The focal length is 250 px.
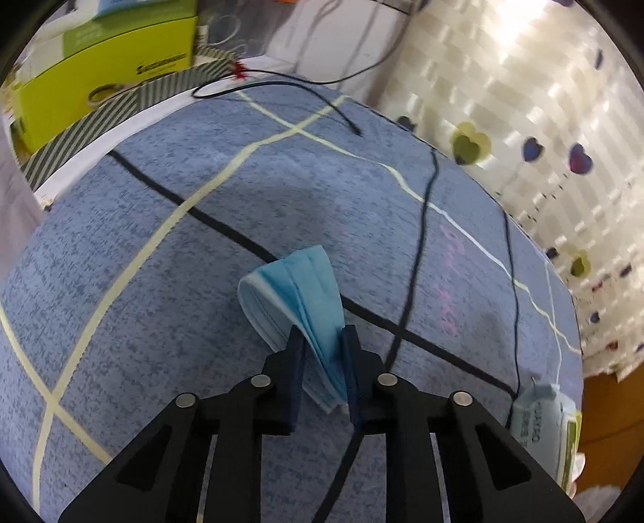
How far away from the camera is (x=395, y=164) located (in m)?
0.252

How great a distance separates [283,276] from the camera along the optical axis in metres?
0.117

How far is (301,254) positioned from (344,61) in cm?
45.3

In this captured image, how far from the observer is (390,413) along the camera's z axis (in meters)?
0.066

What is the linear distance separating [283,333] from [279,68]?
48.0 centimetres

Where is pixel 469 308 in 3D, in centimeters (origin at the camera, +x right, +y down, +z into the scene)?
(13.3, 3.4, 19.0)

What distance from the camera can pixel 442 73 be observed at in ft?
0.825

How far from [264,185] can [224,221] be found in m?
0.044

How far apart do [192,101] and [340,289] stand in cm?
25.4

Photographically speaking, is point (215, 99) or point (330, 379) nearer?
point (330, 379)

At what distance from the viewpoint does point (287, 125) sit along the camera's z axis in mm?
220

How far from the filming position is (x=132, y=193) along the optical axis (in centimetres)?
13.1

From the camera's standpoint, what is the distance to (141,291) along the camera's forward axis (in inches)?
4.36

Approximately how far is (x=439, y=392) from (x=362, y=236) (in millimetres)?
127

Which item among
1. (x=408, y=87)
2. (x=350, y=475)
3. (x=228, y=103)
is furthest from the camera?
(x=408, y=87)

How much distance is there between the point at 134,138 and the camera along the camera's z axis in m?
0.149

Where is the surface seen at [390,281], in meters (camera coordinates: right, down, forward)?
(0.050, 0.008, 0.169)

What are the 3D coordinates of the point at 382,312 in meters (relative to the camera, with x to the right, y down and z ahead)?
(0.040, 0.028, 0.155)

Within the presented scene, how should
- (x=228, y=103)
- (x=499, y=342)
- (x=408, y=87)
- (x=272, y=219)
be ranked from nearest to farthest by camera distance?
1. (x=272, y=219)
2. (x=499, y=342)
3. (x=228, y=103)
4. (x=408, y=87)

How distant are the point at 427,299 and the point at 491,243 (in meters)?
0.172

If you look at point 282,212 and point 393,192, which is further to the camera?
point 393,192

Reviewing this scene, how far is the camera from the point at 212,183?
157mm

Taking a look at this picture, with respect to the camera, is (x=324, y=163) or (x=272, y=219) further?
(x=324, y=163)
